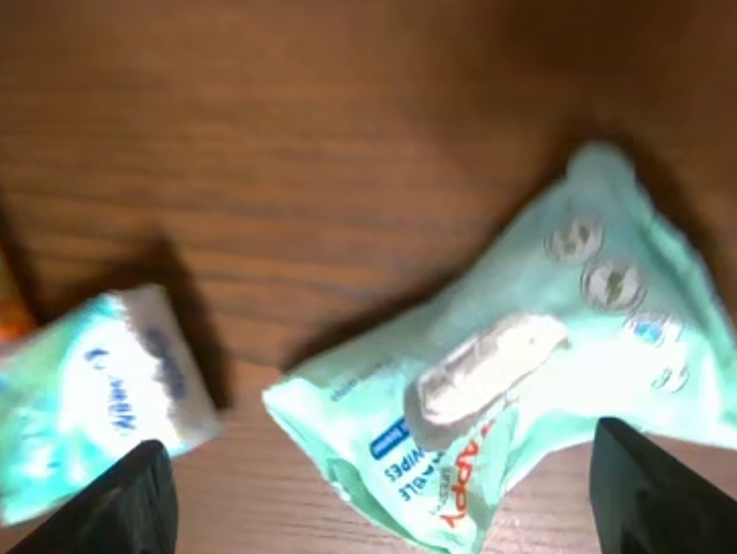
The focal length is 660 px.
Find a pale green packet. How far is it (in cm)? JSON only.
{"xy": [579, 333], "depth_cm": 15.4}
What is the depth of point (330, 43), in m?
0.20
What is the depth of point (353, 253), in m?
0.20
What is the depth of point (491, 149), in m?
0.19
